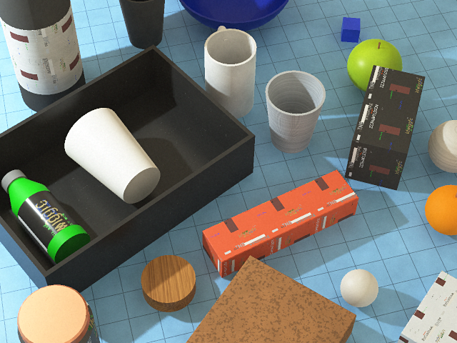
Give me the depth of the ball @ (359,288).

93.2 cm

What is the true 3D distance from the cup @ (293,100) to the cube @ (350,29)?

17.5 cm

What's the distance to the surface at (79,12) from the camera position?

124.5 cm

I want to know how far the surface at (350,141) is from the ball @ (359,288).

24.3 cm

Can you tell how far the cube @ (350,29) is from the camera?

119.5 cm

